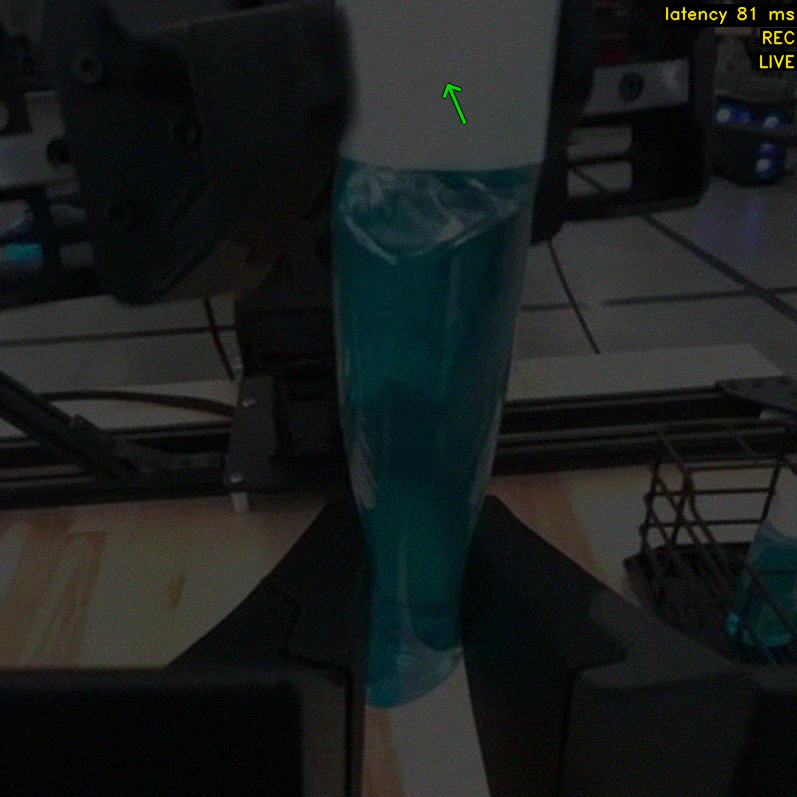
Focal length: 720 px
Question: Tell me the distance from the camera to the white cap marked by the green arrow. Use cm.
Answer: about 6.6 cm

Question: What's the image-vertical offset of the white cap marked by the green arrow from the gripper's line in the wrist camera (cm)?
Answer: up 6.0 cm

